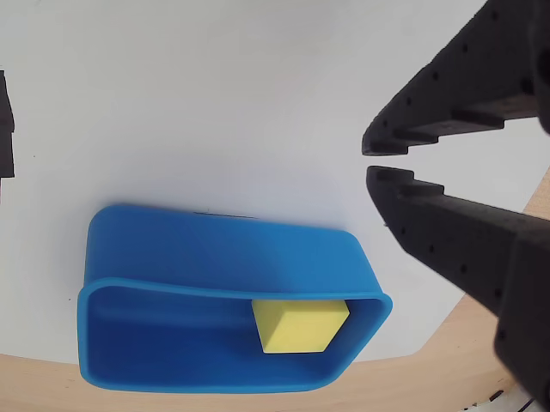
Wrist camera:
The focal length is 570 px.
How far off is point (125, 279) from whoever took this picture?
0.252 metres
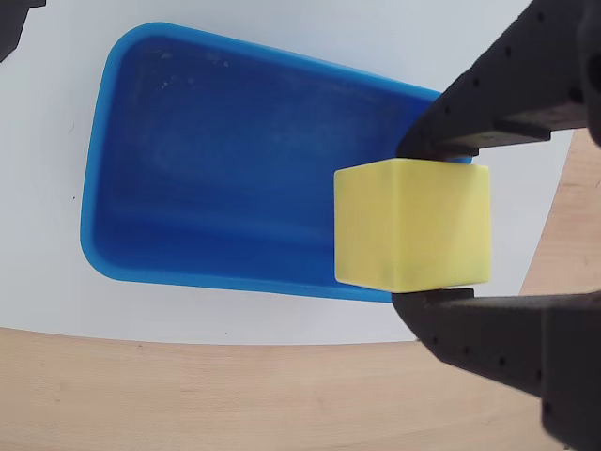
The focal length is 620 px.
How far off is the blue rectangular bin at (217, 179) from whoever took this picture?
0.234 metres
